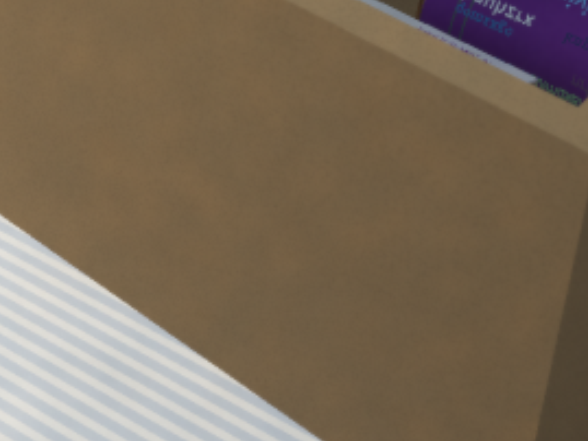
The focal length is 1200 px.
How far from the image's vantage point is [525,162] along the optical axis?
0.306 m

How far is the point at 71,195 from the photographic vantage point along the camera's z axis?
512mm

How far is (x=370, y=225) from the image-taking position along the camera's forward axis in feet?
1.221

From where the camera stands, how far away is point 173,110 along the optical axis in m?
0.411
